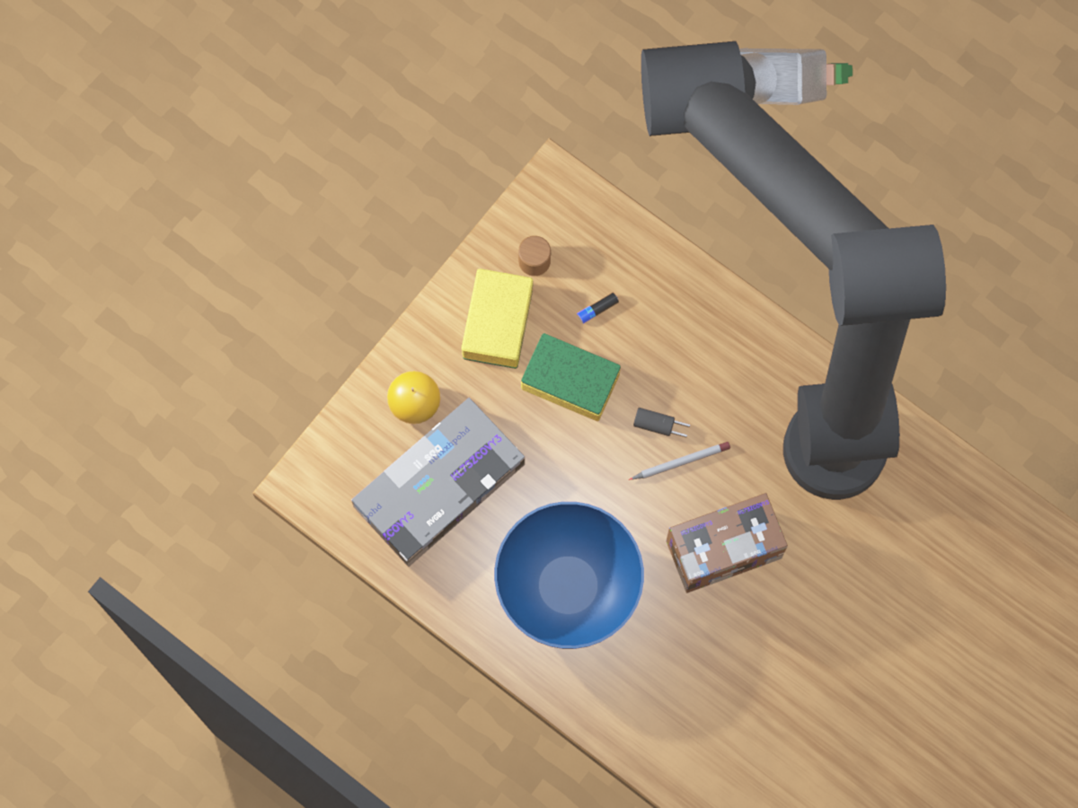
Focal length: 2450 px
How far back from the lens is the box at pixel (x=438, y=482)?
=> 2.78 m
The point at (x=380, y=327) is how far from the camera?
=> 3.73 m
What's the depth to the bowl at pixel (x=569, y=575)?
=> 2.78 m
